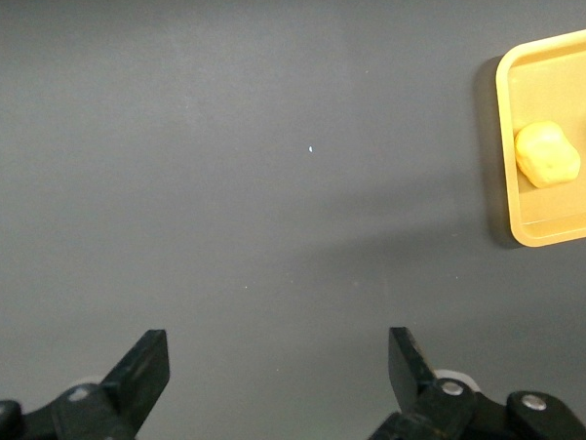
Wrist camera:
Please say distance from gripper finger tip until the potato. Answer in cm. Tell me briefly. -> Roughly 44.8cm.
